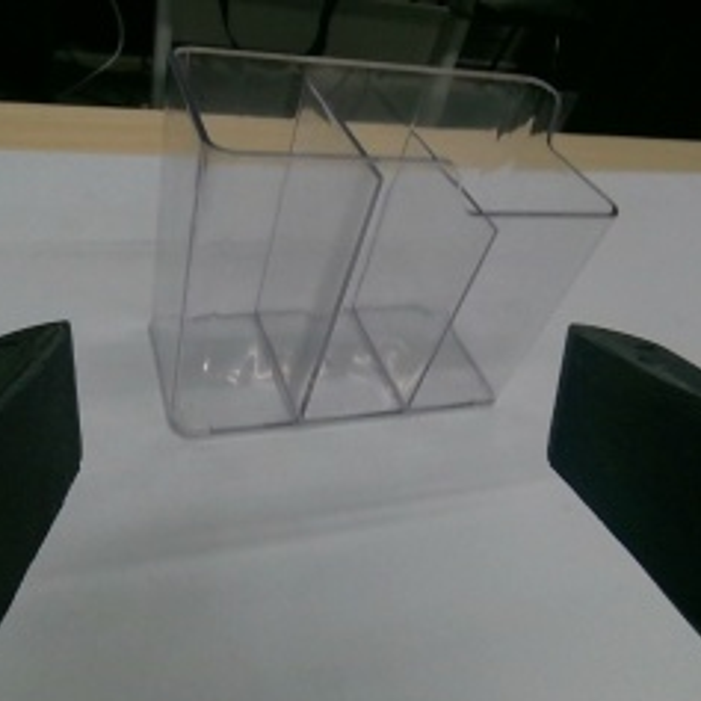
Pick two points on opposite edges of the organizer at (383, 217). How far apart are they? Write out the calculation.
Physical span ≈ 11.7 cm
Opposite edges: (373, 413), (397, 65)
Span in pixels = √((397 − 373)² + (413 − 65)²) = 349 px
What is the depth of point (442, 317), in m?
0.21
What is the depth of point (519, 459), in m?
0.23
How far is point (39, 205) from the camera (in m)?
0.29
